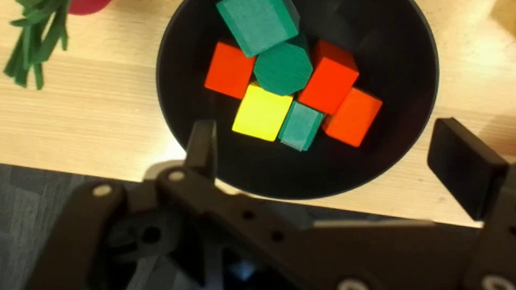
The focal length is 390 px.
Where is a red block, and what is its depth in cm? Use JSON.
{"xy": [335, 70], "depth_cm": 25.6}
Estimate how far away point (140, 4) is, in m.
0.283
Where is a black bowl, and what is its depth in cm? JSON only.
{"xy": [359, 12], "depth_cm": 27.1}
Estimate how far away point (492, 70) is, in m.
0.290
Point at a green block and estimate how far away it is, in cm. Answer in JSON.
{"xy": [258, 10], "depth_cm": 23.0}
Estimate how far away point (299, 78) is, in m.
0.260
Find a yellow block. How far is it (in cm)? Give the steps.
Position in the image: (265, 106)
Edges: (240, 105), (283, 121)
Size in pixels = √((283 - 240)² + (121 - 105)²) = 46 px
True size ≈ 3.3 cm
Depth = focal length × true size / size in pixels = 390 × 3.3 / 46 = 28.0 cm
